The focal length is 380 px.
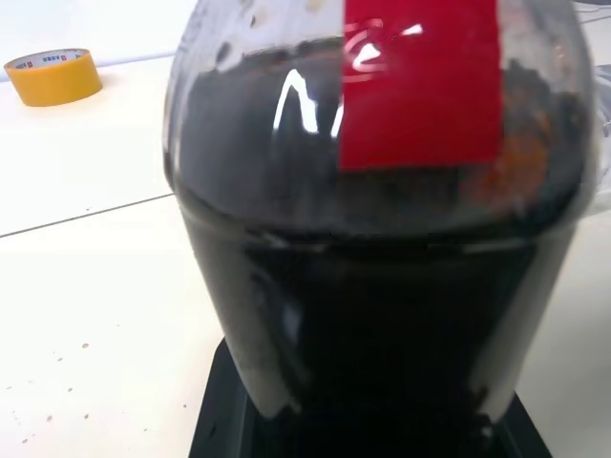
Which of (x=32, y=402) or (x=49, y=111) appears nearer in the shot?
(x=32, y=402)

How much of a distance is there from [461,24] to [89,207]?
23.6cm

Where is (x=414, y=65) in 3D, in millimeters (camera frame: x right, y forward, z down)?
(27, 92, -41)

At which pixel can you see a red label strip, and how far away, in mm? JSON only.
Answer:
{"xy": [422, 80], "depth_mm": 93}

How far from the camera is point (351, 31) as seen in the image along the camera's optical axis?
0.100 meters

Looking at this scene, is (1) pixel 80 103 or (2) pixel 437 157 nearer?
(2) pixel 437 157

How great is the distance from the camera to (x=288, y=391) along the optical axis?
0.112m

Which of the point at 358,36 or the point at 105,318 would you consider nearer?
the point at 358,36

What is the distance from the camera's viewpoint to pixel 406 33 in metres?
0.092

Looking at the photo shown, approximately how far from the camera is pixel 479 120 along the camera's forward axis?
0.333 ft

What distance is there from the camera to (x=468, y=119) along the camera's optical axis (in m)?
0.100

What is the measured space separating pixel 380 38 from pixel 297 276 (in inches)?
3.05

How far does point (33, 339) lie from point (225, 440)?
0.152 meters

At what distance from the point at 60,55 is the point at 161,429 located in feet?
1.527

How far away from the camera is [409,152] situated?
0.359 ft

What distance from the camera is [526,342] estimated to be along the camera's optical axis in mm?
150

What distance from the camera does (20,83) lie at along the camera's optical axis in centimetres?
38.4

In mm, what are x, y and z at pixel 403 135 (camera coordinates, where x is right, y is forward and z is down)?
(26, 100, -26)
